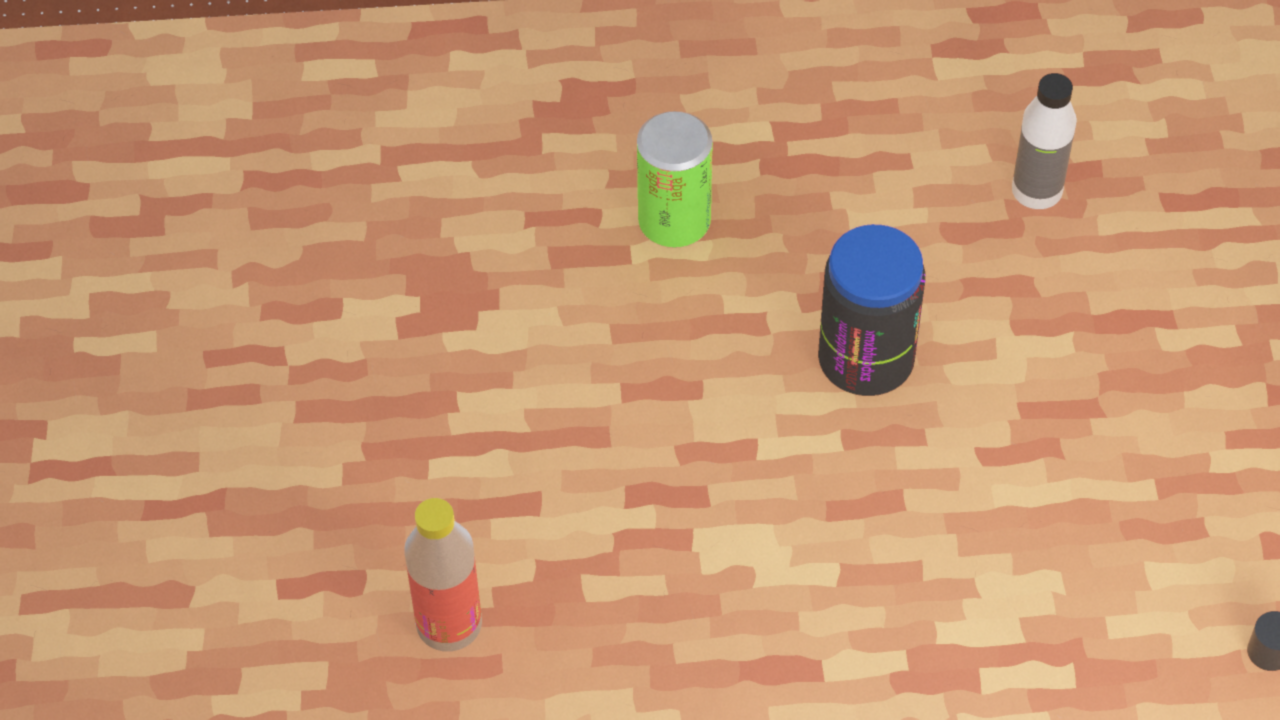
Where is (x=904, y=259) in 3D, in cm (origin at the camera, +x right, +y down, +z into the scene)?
(22.1, -8.4, 233.8)

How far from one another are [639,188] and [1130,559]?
540mm

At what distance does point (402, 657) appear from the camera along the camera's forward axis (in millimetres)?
2302

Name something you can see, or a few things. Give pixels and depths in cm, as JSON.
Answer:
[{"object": "bottle", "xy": [442, 578], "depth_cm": 220.3}]

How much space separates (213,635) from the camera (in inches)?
91.15

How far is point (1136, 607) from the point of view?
2.322 meters

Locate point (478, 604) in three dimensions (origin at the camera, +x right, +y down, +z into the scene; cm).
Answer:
(-13.2, 19.9, 228.3)

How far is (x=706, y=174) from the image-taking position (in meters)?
2.460

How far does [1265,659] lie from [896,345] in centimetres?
40.0

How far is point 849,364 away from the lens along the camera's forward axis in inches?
94.46

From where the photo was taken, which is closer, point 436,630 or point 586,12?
point 436,630

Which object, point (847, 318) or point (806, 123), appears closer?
point (847, 318)

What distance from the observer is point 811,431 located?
2420mm

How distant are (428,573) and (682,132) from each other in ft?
1.597

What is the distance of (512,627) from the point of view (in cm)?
231.7

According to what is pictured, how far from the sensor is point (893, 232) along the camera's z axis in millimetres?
2353

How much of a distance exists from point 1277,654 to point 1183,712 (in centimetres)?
8.9
